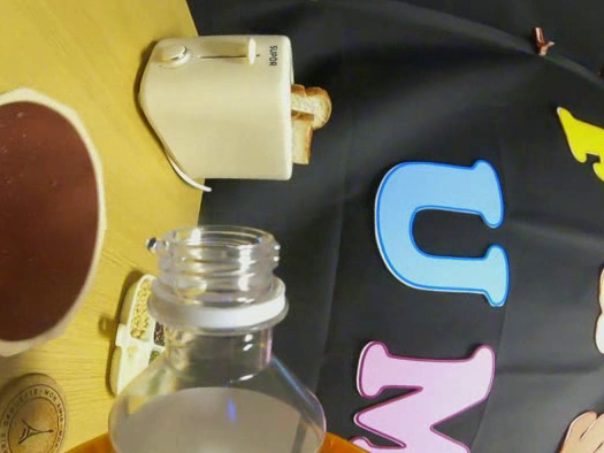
**How far from the camera would you say the cream toaster at 219,106 is?**
It's roughly 13.7 in from the lens.

**How far away from the viewer does the round coaster at 29,424 sit?**
Maybe 6.7 in.

**What distance is pixel 499,194 from the camera at?**
About 29.8 in from the camera.

**Measure the straight-line distance from the cream toaster at 219,106 to the round coaster at 29,424.**
~13.9 in

**Range to pixel 423,94?**
It's about 32.1 in away.

**Which lies at the greater depth: pixel 532,268 or pixel 131,82?**
Pixel 532,268 is farther.

**camera to pixel 517,316 distance pls**
Depth: 26.9 in.

